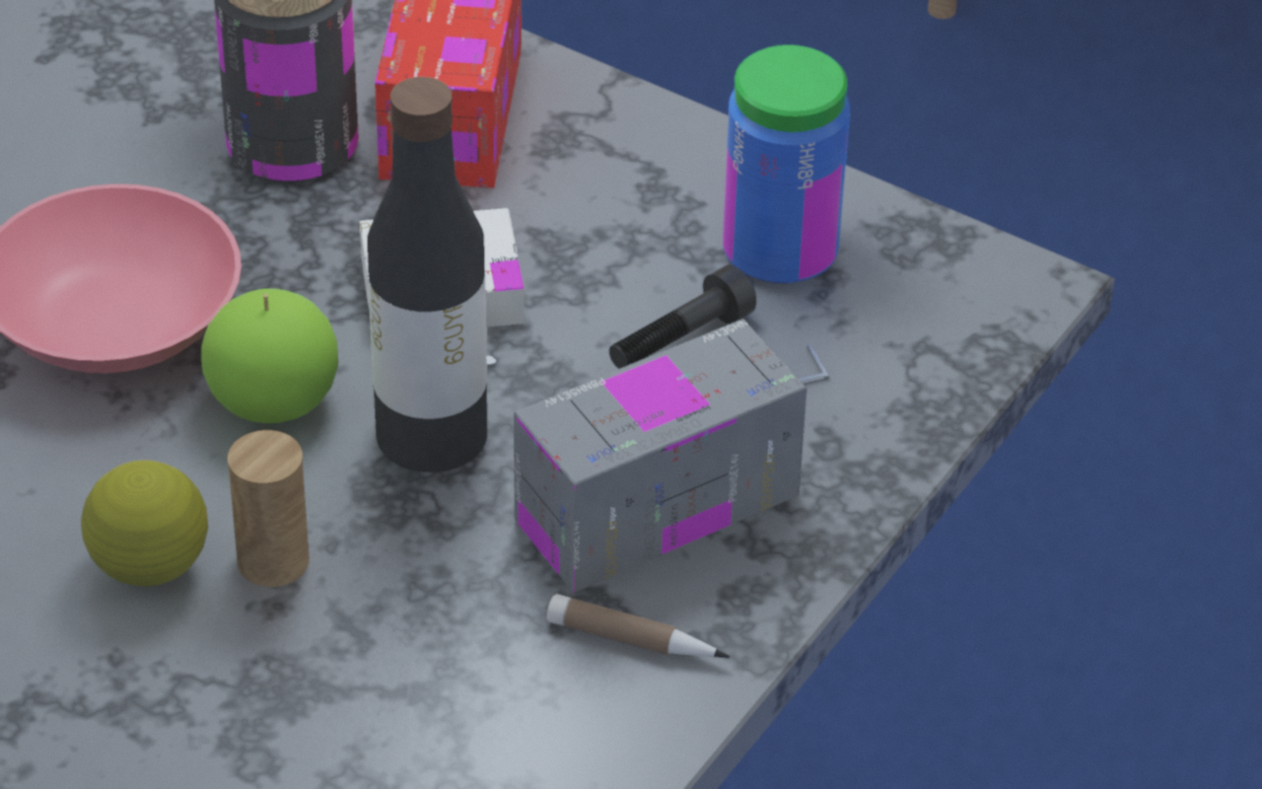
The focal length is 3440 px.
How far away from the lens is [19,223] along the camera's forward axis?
1906 mm

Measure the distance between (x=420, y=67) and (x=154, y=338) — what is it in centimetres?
22.0

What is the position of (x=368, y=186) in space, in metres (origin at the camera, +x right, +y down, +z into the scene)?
(-0.152, -0.120, 1.990)

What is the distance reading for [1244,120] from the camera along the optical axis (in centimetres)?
335.6

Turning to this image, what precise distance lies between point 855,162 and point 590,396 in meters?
1.582

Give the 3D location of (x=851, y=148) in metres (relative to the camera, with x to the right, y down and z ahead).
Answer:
(0.212, -0.237, 3.315)

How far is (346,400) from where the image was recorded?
1861 millimetres

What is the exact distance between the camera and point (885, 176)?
10.780 feet

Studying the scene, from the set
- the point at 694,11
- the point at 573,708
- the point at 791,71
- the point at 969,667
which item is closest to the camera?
the point at 573,708

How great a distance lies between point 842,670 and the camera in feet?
9.286

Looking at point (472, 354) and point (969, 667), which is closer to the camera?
point (472, 354)

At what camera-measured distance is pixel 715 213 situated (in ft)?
6.490

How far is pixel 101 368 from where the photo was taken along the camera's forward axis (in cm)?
183.4

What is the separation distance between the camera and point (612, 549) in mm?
1756

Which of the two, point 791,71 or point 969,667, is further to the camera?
point 969,667

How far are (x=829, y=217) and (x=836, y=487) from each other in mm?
172

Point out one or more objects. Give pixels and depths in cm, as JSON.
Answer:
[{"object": "marker", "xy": [626, 628], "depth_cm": 172.7}, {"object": "bolt", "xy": [716, 301], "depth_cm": 189.2}]

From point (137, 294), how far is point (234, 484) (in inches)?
9.07
